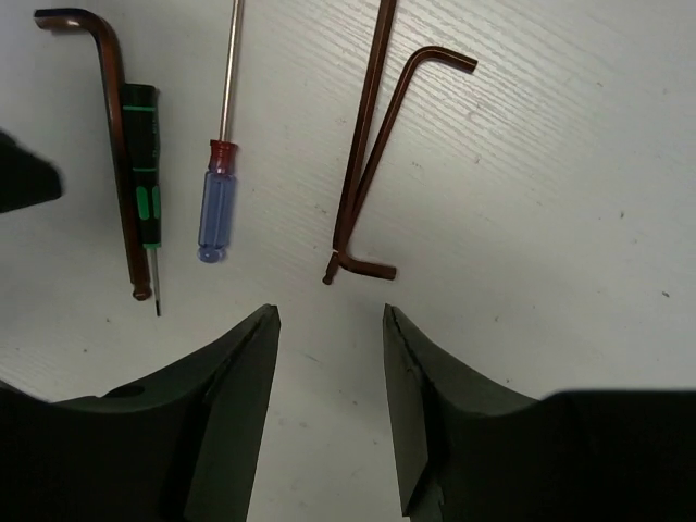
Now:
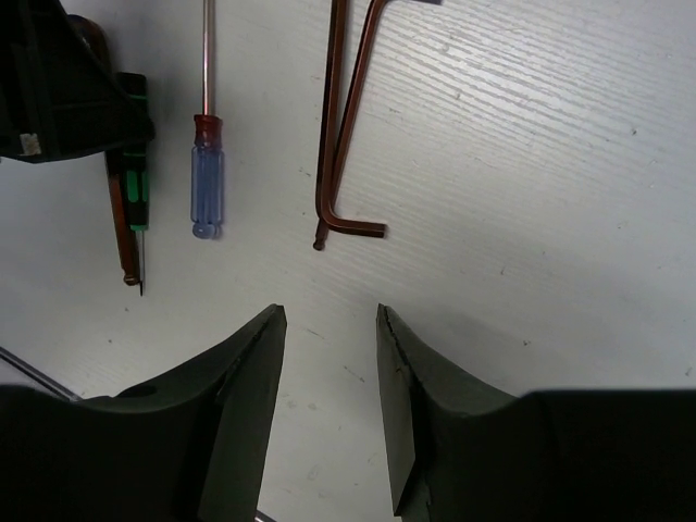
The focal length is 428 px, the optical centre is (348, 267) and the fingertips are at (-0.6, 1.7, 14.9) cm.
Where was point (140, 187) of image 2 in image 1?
[151, 204]
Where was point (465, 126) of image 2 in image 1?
[481, 189]
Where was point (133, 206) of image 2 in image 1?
[144, 224]
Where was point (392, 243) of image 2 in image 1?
[399, 285]
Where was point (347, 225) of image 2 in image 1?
[359, 265]
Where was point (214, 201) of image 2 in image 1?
[224, 227]
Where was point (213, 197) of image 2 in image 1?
[224, 223]
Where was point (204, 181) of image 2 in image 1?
[216, 206]
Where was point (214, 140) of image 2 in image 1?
[228, 166]
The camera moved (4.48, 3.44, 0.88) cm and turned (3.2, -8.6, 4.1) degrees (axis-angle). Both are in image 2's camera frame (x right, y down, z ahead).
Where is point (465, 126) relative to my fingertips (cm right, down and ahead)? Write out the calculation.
Same point in image 1: (481, 189)
Lens distortion: small
Corrected for the turn = (481, 189) rotated by (-3.2, 8.6, -4.1) degrees = (548, 197)
Shift in x = 548 - 465 = 83 px
Pixels from centre = 548 - 348 = 200 px
Depth = (focal length * move right - pixels from centre * move ahead) / shift = (428 * 4.48 - 200 * 0.88) / 83 = (1917.44 - 176) / 83 = 1741.44 / 83 = 21.0 cm
Right of the camera = (x - centre x) * depth / focal length = (465 - 348) * 21.0 / 428 = 5.7 cm
Down from the camera = (y - centre y) * depth / focal length = (126 - 267) * 21.0 / 428 = -6.9 cm
Offset = (right, down, depth) - fingertips = (5.7, -6.9, 21.0) - (-0.6, 1.7, 14.9) = (6.3, -8.6, 6.1) cm
Is that point where the fingertips would close? no
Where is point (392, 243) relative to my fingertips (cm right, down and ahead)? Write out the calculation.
Same point in image 1: (399, 285)
Lens distortion: small
Corrected for the turn = (399, 285) rotated by (-3.2, 8.6, -4.1) degrees = (468, 304)
Shift in x = 468 - 392 = 76 px
Pixels from centre = 468 - 348 = 120 px
Depth = (focal length * move right - pixels from centre * move ahead) / shift = (428 * 4.48 - 120 * 0.88) / 76 = (1917.44 - 105.6) / 76 = 1811.84 / 76 = 23.8 cm
Right of the camera = (x - centre x) * depth / focal length = (392 - 348) * 23.8 / 428 = 2.4 cm
Down from the camera = (y - centre y) * depth / focal length = (243 - 267) * 23.8 / 428 = -1.3 cm
Offset = (right, down, depth) - fingertips = (2.4, -1.3, 23.8) - (-0.6, 1.7, 14.9) = (3.0, -3.0, 8.9) cm
Is that point where the fingertips would close? no
